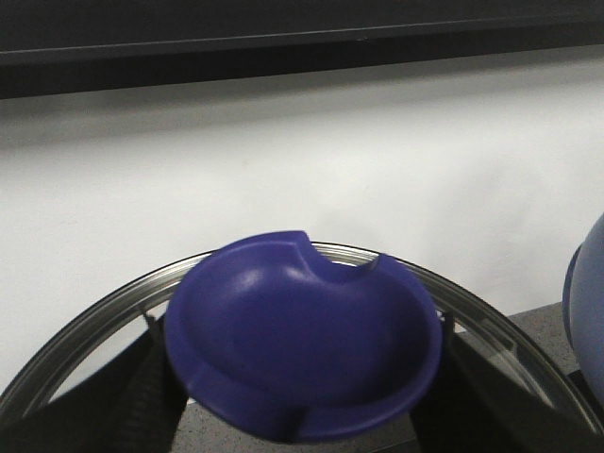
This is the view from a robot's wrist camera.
[INFO] camera range to the point at (x=590, y=394): 25 centimetres.
[INFO] the point at (x=372, y=341) distance from viewpoint: 10 centimetres.
[INFO] the point at (x=7, y=206) or the point at (x=444, y=388) in front: The point at (x=444, y=388).
[INFO] distant one of the point at (x=132, y=93), the point at (x=589, y=192): The point at (x=589, y=192).
